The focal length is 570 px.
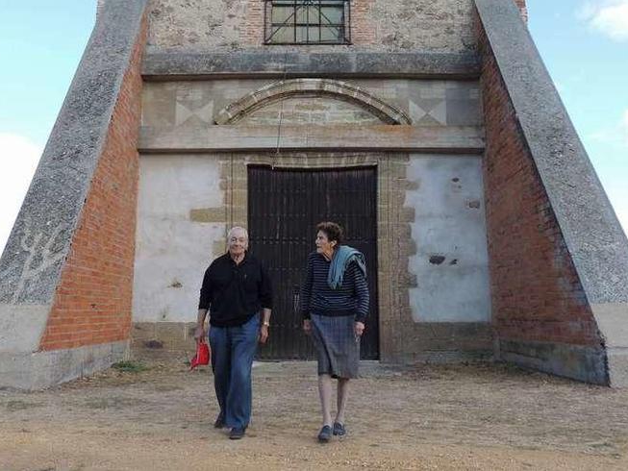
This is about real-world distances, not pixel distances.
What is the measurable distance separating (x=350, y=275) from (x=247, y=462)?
1401 millimetres

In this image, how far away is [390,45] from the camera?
950cm

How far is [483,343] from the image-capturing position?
8.40 meters

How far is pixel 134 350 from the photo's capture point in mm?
8263

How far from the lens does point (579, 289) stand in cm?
607

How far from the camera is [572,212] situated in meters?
6.53

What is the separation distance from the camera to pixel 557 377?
256 inches

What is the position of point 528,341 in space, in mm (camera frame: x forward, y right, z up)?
(7284, 2728, -1353)

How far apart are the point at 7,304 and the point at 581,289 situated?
595 cm

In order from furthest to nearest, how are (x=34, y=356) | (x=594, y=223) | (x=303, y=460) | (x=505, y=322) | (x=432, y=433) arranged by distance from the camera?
1. (x=505, y=322)
2. (x=594, y=223)
3. (x=34, y=356)
4. (x=432, y=433)
5. (x=303, y=460)

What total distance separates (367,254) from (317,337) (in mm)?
4853

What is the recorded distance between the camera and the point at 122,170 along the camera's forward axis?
25.7ft

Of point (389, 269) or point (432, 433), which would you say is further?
point (389, 269)

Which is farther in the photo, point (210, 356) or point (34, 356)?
point (34, 356)

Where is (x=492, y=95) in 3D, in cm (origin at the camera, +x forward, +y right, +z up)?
(852, 266, 209)

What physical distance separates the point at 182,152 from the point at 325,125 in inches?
90.0

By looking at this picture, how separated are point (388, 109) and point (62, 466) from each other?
722 cm

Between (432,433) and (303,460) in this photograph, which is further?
(432,433)

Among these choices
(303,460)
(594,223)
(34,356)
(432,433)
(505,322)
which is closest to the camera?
(303,460)

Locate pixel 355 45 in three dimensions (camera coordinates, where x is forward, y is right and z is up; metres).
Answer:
(9.51, 0.69, 3.18)

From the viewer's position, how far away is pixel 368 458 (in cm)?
338

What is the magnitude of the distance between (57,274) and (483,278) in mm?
5886

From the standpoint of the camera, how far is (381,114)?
29.8 feet
